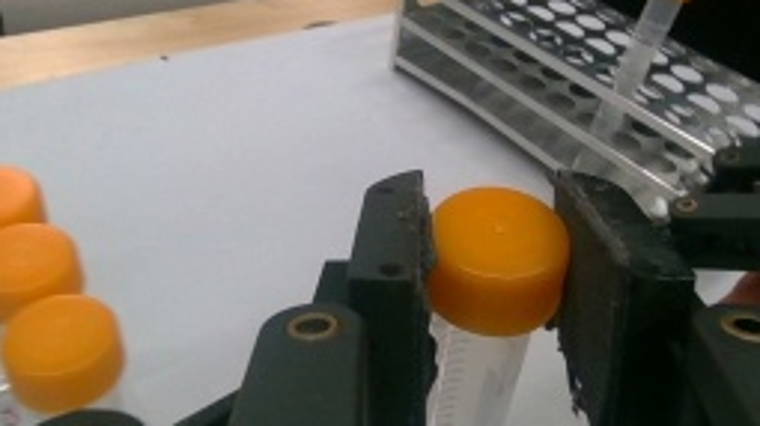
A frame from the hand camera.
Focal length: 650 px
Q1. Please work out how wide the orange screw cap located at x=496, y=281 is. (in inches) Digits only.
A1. 0.8

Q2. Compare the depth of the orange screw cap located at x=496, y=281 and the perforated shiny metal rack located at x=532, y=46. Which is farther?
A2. perforated shiny metal rack

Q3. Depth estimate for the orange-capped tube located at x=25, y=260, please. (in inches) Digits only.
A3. 5.3

